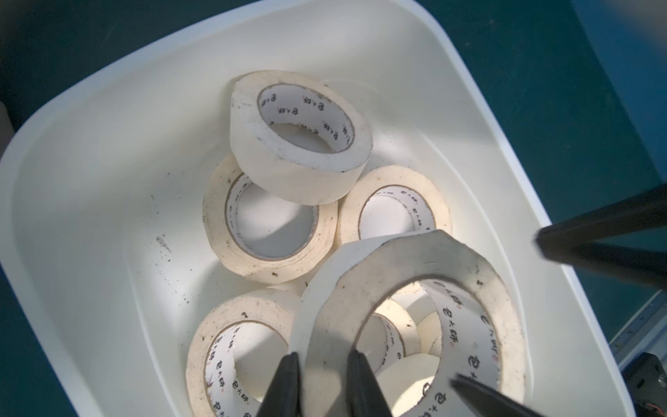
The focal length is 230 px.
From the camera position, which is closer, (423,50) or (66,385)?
(66,385)

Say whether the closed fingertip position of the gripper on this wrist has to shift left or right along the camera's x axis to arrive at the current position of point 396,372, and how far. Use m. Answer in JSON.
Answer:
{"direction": "right", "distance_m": 0.059}

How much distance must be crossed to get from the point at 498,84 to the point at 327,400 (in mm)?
371

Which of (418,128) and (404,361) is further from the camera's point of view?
(418,128)

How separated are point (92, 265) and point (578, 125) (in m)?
0.55

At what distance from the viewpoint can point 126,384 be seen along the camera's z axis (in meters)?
0.15

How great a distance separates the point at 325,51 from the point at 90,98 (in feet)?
0.55

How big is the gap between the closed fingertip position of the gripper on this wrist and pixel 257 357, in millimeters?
163

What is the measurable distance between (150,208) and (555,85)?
498 mm

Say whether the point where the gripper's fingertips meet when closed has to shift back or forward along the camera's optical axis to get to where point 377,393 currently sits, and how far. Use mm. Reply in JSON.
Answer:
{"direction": "back", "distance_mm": 27}

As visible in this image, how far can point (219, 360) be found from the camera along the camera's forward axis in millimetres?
196

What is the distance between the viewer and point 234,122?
0.526 ft

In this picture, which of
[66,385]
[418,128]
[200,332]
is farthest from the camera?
[418,128]

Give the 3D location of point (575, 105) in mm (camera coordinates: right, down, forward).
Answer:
(332, -141, 316)

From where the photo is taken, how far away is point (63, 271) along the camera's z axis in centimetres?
14.2

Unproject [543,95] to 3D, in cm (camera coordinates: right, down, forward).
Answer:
(28.0, -14.9, 30.7)

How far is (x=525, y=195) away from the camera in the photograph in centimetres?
19.6

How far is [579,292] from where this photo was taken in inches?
8.06

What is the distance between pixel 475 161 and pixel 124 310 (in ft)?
1.05

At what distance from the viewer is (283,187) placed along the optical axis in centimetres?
16.9

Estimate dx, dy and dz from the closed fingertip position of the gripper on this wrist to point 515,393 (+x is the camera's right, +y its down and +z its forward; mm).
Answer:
(81, 22, 6)

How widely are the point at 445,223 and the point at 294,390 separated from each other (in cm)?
21.4

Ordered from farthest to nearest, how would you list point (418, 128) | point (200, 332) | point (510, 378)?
point (418, 128), point (200, 332), point (510, 378)

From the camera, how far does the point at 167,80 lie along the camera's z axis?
0.491 feet

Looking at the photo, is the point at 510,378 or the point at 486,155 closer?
the point at 510,378

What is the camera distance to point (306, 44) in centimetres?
18.9

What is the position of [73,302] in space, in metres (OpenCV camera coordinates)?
(-0.156, 0.049, 0.141)
